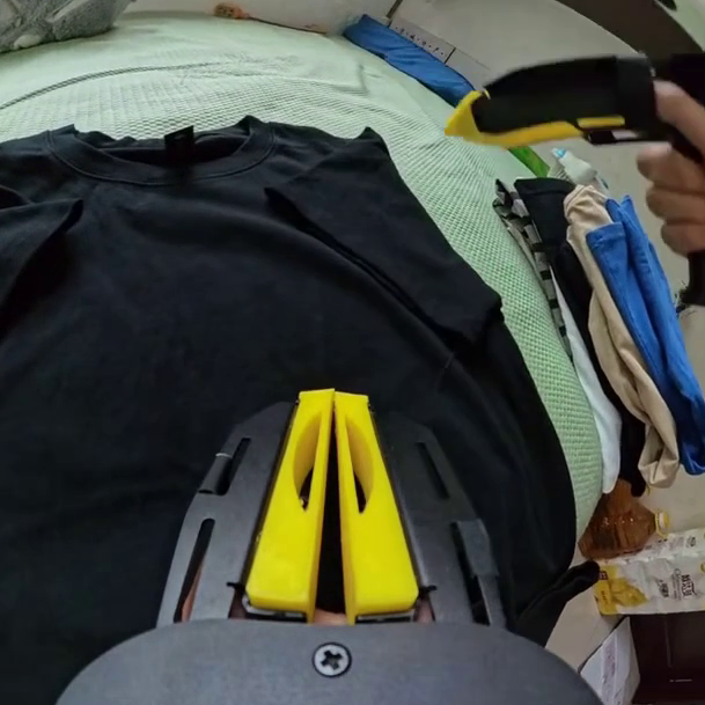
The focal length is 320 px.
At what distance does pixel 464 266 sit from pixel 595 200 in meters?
0.26

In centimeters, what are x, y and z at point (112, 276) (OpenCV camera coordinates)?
(-16.3, -6.0, 18.6)

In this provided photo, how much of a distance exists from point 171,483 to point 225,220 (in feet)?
0.67

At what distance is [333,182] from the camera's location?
12.44 inches

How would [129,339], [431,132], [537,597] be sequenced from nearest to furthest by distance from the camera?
[129,339], [537,597], [431,132]

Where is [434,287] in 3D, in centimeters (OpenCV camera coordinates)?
(7.5, -6.1, 29.3)

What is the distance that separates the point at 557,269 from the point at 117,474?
528mm

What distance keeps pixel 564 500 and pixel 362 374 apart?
23.7 centimetres

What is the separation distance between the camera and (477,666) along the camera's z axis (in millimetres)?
37

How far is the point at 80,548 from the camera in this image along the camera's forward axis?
0.360ft

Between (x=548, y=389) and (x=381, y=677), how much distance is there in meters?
0.38

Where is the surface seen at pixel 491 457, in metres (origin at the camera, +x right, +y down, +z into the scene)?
(0.114, 0.082, 0.240)

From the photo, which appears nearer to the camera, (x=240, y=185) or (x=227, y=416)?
(x=227, y=416)

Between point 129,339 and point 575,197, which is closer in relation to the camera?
point 129,339

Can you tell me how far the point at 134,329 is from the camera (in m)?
0.18

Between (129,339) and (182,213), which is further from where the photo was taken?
(182,213)

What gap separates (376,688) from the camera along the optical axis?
34 millimetres

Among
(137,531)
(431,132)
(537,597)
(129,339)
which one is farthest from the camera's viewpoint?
(431,132)

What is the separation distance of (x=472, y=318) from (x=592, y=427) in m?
0.26

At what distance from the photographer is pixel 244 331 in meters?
0.21

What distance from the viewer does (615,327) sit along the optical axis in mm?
334

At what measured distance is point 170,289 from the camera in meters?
0.20

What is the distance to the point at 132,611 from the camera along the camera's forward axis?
0.10m
